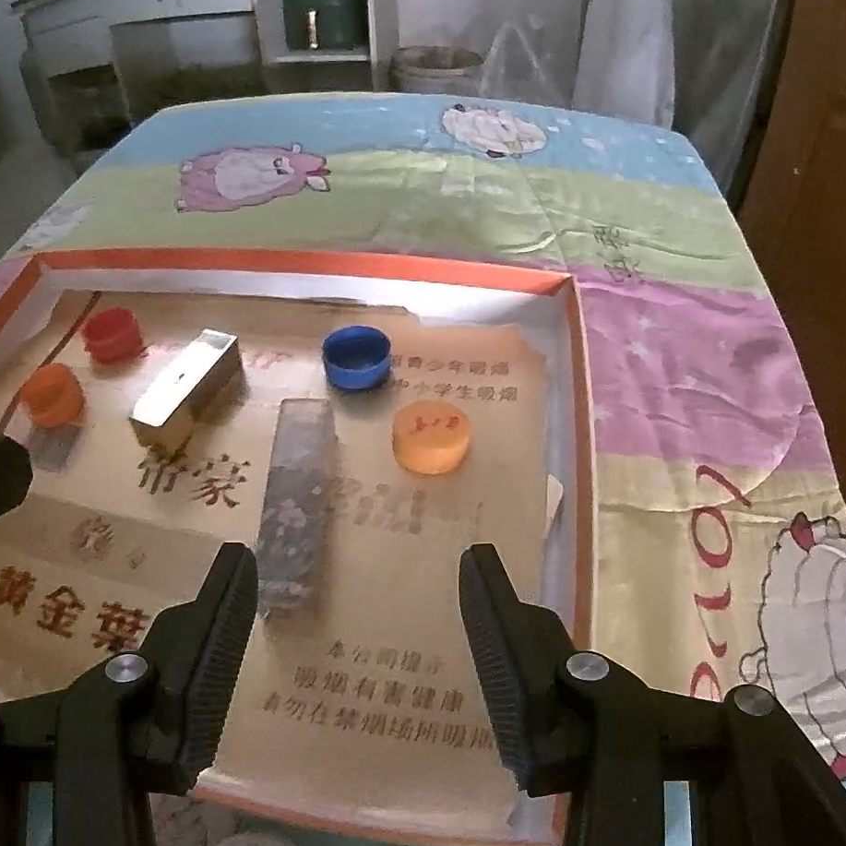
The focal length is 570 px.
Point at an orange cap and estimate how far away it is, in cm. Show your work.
Pixel: (431, 434)
Opposite edges: (392, 437), (470, 437)
Size in pixels = 470 - 392 = 78 px
Physical size: about 2.9 cm
Distance from the camera = focal length * physical size / size in pixels = 570 * 2.9 / 78 = 21.2 cm
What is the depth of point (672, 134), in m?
0.430
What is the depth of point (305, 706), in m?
0.167
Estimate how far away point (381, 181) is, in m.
0.365
